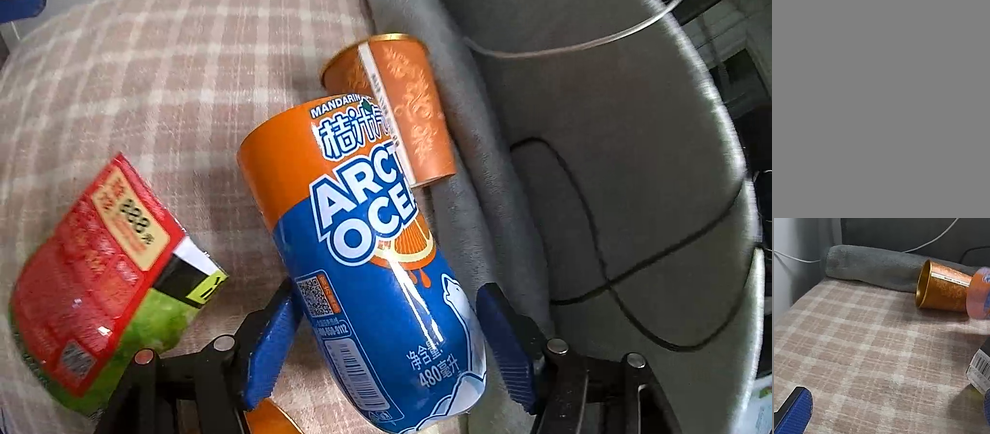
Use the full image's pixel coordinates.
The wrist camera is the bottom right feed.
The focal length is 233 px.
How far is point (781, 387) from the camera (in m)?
0.204
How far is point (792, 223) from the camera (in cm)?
32.9
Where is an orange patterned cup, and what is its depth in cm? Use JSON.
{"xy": [942, 291], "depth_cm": 30.1}
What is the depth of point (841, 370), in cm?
23.3
